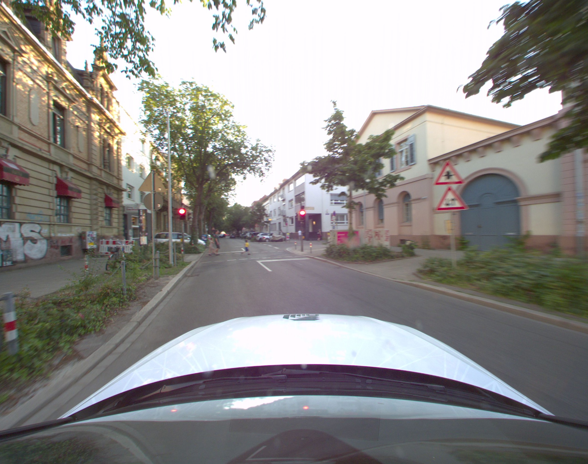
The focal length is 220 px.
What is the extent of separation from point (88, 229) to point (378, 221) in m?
20.5

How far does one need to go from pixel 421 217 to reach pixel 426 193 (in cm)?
148

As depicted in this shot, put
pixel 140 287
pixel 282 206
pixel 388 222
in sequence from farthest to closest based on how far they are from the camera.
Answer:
1. pixel 282 206
2. pixel 388 222
3. pixel 140 287

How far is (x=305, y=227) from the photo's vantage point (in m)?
38.3

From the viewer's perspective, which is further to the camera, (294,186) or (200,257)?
(294,186)

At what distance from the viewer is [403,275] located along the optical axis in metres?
7.51

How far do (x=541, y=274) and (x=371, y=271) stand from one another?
15.5 ft

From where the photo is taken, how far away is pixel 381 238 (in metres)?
13.6

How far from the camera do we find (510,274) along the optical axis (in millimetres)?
5012

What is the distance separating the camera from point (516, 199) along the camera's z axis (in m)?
9.82

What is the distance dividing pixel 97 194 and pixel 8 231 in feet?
21.9

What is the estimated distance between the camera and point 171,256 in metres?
10.9

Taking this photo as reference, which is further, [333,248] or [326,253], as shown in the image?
[326,253]

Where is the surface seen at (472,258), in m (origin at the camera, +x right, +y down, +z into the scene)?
(5.25, 0.82, 6.64)

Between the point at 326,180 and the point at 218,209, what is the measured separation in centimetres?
3495

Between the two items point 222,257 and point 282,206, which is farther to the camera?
point 282,206

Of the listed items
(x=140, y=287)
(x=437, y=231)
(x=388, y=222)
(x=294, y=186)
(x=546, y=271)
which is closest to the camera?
(x=546, y=271)

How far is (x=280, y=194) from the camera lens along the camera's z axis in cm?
4609

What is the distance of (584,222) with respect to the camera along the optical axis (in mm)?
7794

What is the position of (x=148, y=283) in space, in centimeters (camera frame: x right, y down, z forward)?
(-449, 155, 659)

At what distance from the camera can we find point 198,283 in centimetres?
723

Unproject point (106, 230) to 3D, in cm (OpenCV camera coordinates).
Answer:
(-1383, -5, 1583)

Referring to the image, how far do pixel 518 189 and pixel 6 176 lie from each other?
20.8 metres
